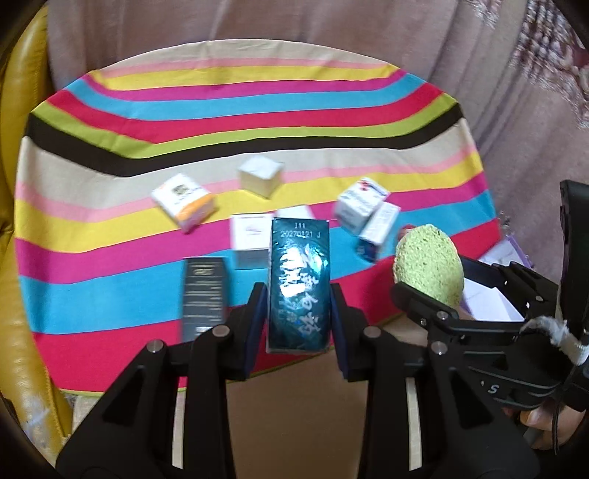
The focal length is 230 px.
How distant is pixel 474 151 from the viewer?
379 mm

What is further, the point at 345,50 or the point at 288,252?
the point at 345,50

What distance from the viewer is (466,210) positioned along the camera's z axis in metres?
0.373

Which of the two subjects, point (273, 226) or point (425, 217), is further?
point (425, 217)

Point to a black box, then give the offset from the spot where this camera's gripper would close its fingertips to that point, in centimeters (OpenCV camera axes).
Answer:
(204,295), offset (-7.4, 1.7, 3.6)

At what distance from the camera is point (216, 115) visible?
1.337ft

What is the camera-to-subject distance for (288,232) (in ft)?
0.372

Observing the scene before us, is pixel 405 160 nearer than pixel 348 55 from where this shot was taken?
Yes

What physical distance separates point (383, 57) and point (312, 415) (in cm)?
83.4

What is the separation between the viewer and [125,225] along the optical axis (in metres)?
0.228

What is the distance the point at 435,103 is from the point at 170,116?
0.612 meters

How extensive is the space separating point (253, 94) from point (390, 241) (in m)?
0.431

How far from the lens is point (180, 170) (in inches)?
11.82

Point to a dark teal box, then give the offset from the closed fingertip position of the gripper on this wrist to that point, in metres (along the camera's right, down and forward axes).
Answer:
(299, 284), offset (0.001, -0.010, -0.026)

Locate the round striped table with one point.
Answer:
(110, 106)

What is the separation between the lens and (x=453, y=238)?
0.312 meters

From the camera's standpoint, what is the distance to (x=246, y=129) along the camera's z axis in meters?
0.393

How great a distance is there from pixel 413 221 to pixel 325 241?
0.259 metres

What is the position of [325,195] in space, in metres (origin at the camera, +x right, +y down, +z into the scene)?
(0.040, -0.050, 0.314)

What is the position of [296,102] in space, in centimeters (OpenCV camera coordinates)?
(0.0, -29.8, 46.9)
